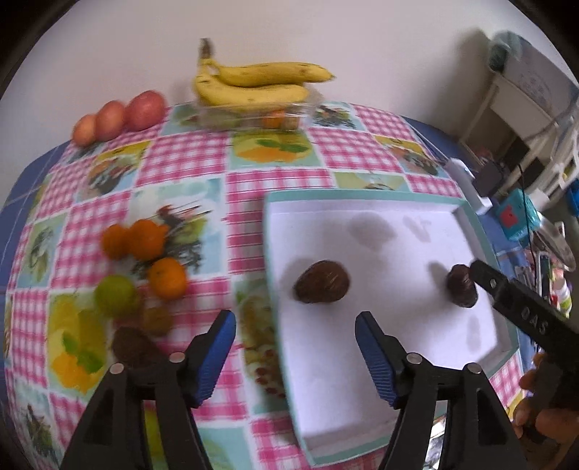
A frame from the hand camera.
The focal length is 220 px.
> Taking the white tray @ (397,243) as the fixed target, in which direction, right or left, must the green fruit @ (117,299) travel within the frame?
right
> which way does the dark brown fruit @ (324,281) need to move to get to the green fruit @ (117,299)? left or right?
left
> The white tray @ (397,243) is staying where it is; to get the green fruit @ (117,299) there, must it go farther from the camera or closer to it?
farther
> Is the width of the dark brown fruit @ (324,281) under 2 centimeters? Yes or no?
no
